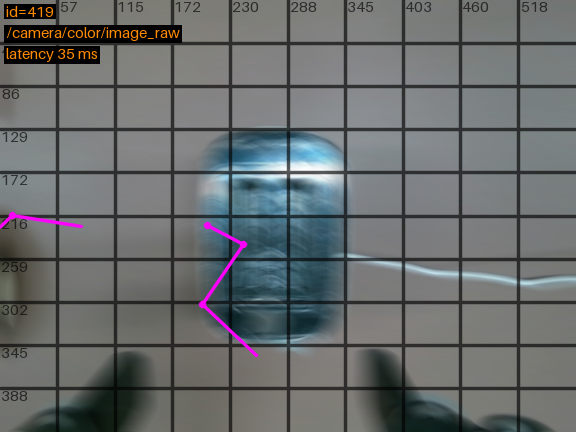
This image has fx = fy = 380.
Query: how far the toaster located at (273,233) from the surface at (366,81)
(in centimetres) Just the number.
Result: 31.9
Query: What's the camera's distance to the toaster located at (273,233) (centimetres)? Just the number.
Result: 43.5
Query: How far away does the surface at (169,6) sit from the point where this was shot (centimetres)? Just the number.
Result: 59.2
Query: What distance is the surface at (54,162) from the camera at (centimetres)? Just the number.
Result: 60.7
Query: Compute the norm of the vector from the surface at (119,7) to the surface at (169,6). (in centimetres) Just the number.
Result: 8.1
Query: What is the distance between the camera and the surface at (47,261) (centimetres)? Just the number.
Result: 61.9
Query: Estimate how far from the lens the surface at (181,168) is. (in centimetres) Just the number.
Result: 60.9
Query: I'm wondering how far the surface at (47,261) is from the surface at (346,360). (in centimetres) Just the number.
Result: 52.7
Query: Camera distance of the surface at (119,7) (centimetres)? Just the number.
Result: 59.1
